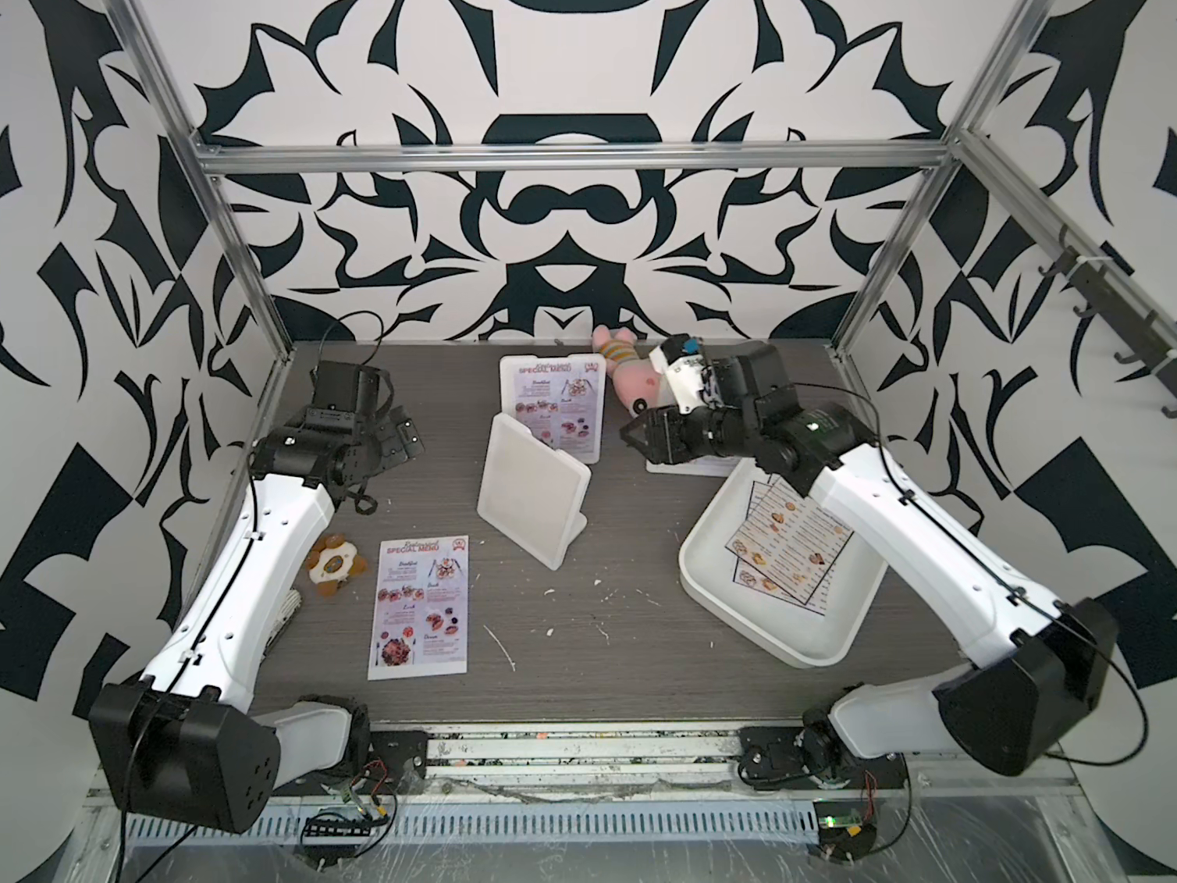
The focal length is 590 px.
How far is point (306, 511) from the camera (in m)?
0.493
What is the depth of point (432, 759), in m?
0.762
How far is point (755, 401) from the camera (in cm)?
57.5
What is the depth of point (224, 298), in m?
1.064
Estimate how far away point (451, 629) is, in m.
0.864
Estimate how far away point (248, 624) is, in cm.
43.1
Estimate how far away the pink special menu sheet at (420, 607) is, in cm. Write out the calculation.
Edge pixels: (372, 607), (467, 607)
Actual size: about 14.3 cm
Size in the image = 467 - 372 = 95 px
Distance = focal length * actual size / size in the image = 590 * 14.3 / 95 = 88.8 cm
